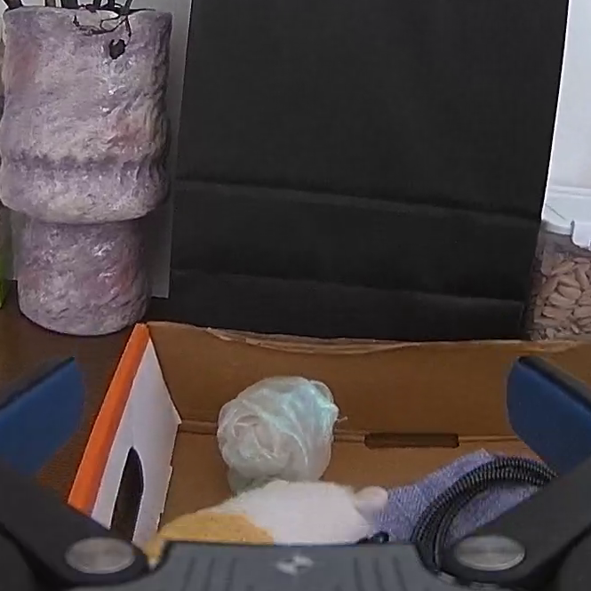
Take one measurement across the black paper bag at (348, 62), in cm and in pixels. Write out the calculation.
Actual span ~ 24.7 cm
Edge pixels: (188, 46), (558, 83)
Apparent span = sqrt((558 - 188)**2 + (83 - 46)**2) = 372 px
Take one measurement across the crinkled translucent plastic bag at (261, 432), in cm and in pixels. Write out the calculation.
Actual span ~ 5.9 cm
Edge pixels: (217, 439), (335, 423)
Apparent span = sqrt((335 - 217)**2 + (439 - 423)**2) = 119 px
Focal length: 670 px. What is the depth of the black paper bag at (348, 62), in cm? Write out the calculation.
Distance from the camera = focal length * actual span / apparent span = 670 * 24.7 / 372 = 44.5 cm
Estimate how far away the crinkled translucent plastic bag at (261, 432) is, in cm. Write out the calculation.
Distance from the camera = focal length * actual span / apparent span = 670 * 5.9 / 119 = 33.2 cm
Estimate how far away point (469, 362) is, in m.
0.370
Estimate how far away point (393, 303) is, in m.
0.462
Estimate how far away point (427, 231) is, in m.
0.449
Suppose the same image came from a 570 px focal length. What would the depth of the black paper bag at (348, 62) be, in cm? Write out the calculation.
Distance from the camera = focal length * actual span / apparent span = 570 * 24.7 / 372 = 37.8 cm
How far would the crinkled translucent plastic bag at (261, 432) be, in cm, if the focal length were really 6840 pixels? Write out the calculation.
Distance from the camera = focal length * actual span / apparent span = 6840 * 5.9 / 119 = 339.1 cm
